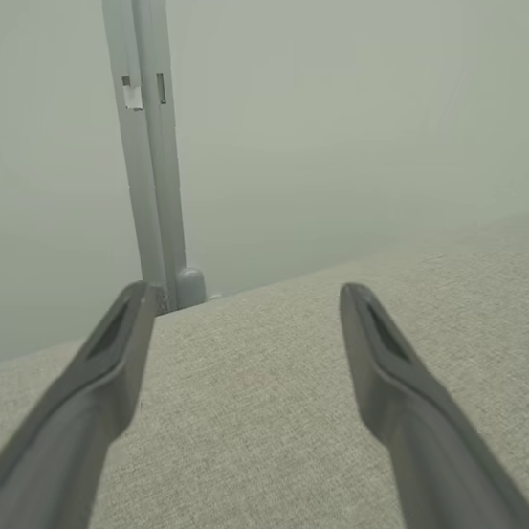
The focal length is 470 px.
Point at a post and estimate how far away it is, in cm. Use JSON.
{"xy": [146, 135], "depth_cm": 56.3}
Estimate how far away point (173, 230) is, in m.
0.635
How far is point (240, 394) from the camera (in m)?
0.244
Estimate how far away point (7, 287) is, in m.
0.551
